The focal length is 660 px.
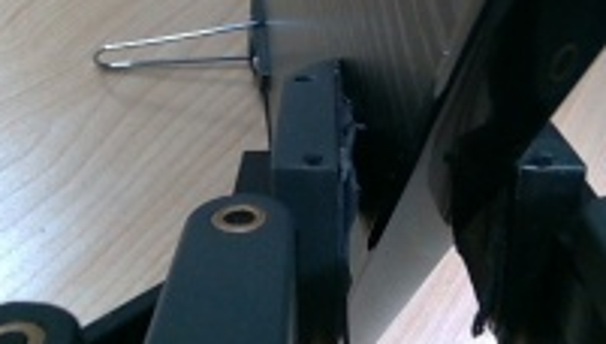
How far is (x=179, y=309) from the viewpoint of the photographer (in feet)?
0.211

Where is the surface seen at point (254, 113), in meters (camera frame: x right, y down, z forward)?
(-0.022, -0.027, 0.301)

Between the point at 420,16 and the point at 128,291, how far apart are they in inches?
7.82

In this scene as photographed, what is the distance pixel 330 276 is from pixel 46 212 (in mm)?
190

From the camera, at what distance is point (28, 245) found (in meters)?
0.241

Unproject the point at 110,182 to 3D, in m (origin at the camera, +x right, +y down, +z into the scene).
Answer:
(-0.075, 0.004, 0.262)

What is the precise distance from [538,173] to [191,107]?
0.748 ft

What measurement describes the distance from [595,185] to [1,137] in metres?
0.300

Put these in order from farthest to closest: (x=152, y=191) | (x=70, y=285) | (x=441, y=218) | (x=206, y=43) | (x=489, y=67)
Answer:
(x=206, y=43), (x=152, y=191), (x=70, y=285), (x=441, y=218), (x=489, y=67)

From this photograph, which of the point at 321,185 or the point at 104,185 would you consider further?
the point at 104,185

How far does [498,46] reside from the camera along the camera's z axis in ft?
0.206

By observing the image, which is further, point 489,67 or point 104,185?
point 104,185

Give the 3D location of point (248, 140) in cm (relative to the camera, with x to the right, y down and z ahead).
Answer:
(-2.4, -1.5, 29.4)

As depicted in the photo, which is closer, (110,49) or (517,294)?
(517,294)

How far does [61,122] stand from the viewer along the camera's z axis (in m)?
0.265

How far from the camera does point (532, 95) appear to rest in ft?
0.220

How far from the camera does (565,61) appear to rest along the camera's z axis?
0.208 feet

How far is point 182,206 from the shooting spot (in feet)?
0.882

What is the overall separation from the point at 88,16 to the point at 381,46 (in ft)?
0.761

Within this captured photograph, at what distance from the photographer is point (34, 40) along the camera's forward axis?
276mm

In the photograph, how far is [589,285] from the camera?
0.238 ft

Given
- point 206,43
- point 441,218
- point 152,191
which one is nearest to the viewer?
point 441,218
